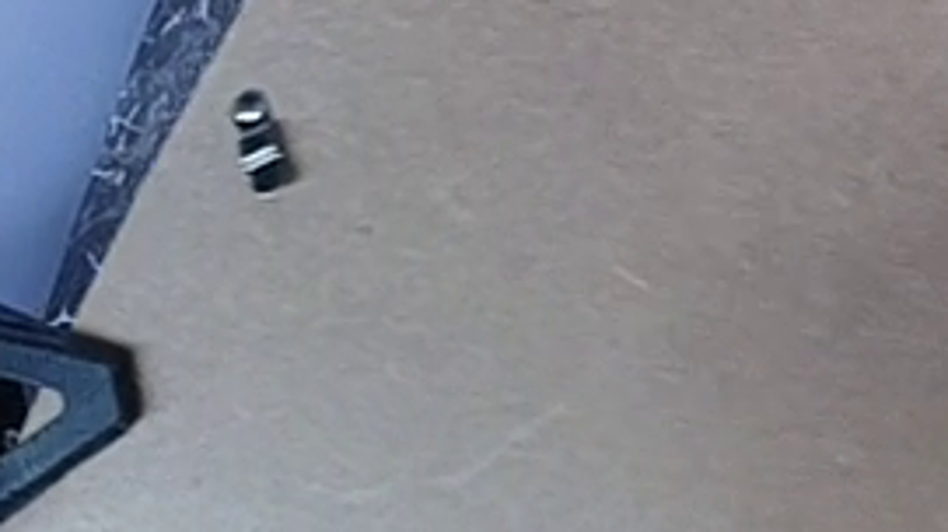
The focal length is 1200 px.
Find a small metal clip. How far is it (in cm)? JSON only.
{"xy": [264, 155], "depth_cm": 24.1}
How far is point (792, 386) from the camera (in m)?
0.208
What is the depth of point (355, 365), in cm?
23.9
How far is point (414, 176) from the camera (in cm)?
23.0
